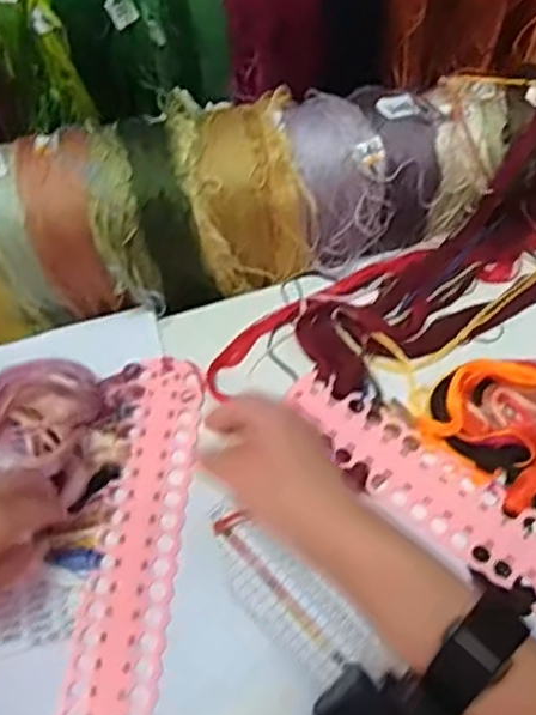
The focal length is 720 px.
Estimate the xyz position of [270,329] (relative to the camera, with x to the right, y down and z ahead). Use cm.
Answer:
(0.2, -2.1, 56.1)

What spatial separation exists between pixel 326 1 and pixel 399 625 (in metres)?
0.486

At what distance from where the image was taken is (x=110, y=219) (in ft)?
1.708

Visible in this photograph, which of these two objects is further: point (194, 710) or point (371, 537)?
point (194, 710)

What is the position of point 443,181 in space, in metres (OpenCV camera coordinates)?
(0.132, -0.132, 0.546)

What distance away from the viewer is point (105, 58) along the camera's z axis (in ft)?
2.026

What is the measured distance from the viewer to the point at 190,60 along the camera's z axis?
2.079 feet

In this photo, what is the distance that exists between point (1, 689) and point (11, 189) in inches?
13.01

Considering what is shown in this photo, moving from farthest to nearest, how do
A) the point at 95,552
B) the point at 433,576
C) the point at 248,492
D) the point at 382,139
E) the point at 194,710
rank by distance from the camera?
the point at 382,139, the point at 95,552, the point at 194,710, the point at 248,492, the point at 433,576

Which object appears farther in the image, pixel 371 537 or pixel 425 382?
pixel 425 382

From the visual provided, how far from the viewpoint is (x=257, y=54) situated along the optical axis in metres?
0.636

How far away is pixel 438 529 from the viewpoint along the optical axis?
47.1cm

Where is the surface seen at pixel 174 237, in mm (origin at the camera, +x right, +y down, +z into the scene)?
(-69, -88, 539)

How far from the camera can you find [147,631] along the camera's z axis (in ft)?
1.471

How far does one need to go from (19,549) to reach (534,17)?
607 millimetres

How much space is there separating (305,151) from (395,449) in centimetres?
22.6

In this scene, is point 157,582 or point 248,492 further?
point 157,582

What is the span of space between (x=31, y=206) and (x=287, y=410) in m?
0.256

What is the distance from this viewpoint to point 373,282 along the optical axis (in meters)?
0.575

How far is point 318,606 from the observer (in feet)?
1.478

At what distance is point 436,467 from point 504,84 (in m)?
0.291

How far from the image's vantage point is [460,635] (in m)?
0.299

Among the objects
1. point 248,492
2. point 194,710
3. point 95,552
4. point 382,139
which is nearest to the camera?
point 248,492
